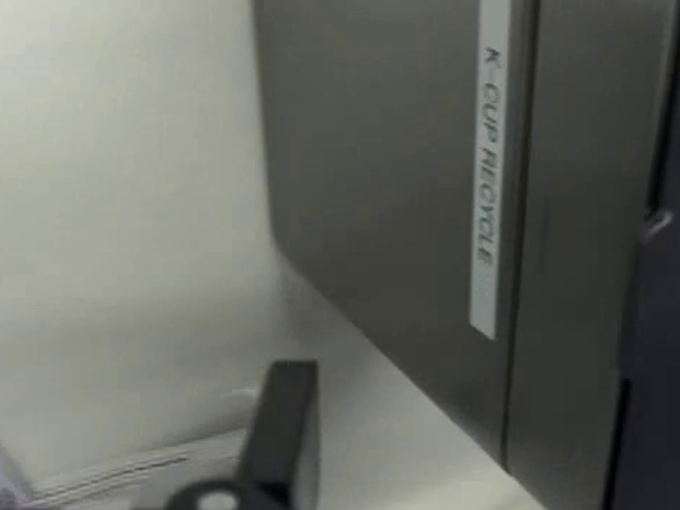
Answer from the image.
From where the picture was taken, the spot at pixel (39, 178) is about 0.395 metres away.
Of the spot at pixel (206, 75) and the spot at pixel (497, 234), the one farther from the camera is the spot at pixel (206, 75).
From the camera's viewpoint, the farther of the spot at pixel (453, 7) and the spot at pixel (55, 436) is the spot at pixel (55, 436).
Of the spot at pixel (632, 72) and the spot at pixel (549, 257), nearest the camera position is the spot at pixel (632, 72).
